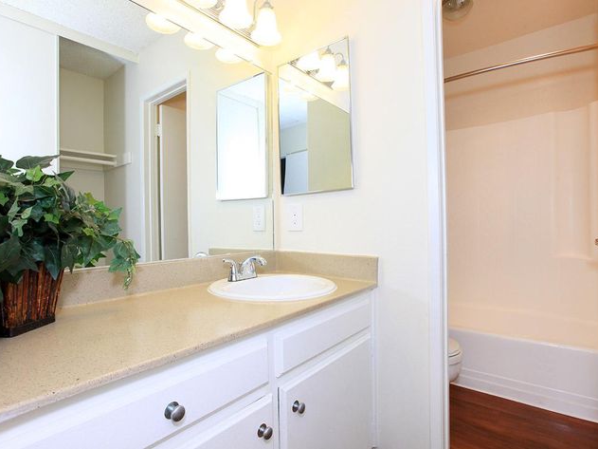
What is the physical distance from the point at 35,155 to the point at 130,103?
14.2 inches

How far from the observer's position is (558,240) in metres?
2.19

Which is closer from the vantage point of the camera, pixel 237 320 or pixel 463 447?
pixel 237 320

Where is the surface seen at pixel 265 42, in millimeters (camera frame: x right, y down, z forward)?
(-165, -898, 1527)

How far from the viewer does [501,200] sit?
2.40m

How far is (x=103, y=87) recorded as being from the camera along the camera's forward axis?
1050mm

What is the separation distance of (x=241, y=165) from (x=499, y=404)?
6.47 ft

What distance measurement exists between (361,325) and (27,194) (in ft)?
3.59

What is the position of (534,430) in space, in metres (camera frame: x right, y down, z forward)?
(1.16, 1.01, 1.55)

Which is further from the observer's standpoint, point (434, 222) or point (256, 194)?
point (256, 194)

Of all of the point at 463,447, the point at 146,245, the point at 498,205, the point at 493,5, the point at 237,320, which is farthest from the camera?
the point at 498,205

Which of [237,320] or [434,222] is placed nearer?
[237,320]

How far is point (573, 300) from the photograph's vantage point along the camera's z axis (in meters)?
2.14

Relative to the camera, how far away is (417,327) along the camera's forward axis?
3.99 feet

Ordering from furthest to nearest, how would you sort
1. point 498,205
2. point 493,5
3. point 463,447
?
point 498,205
point 493,5
point 463,447

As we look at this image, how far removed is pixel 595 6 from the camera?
1.95m

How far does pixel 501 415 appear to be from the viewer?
1681mm

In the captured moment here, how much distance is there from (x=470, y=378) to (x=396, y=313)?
3.75 ft

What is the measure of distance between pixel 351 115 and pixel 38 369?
4.32 feet

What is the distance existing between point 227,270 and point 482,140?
7.33 ft

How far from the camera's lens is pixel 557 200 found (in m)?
2.19

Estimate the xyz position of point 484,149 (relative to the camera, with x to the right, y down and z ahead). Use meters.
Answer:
(1.46, -0.59, 2.46)

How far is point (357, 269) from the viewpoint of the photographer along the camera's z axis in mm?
1346
